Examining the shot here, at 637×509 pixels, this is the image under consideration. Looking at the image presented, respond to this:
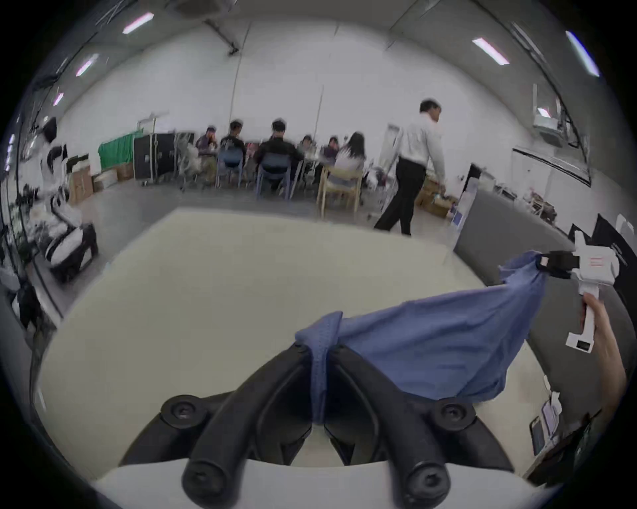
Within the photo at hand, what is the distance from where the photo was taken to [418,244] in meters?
1.138

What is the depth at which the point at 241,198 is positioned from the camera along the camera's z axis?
2.842 m

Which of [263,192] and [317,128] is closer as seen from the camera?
[263,192]

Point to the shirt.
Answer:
(430, 344)

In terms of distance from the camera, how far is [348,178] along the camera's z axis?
2461mm

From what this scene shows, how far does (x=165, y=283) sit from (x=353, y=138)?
2.598 meters

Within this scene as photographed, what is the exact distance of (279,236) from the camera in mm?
922

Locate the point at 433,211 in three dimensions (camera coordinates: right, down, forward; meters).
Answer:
(3.217, -1.239, 4.562)

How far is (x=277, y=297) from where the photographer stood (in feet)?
1.920

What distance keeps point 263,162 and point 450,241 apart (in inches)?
135.20

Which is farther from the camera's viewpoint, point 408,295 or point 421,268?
point 421,268

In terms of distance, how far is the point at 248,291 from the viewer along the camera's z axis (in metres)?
0.581

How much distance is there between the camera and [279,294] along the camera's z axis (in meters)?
0.598

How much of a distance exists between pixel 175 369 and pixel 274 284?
16.40 inches

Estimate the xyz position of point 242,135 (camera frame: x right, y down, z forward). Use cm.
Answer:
(-224.7, -353.0, 451.8)

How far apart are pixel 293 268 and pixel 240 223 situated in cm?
49.0

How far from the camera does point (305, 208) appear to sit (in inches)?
113.83

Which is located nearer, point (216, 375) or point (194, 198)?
point (216, 375)
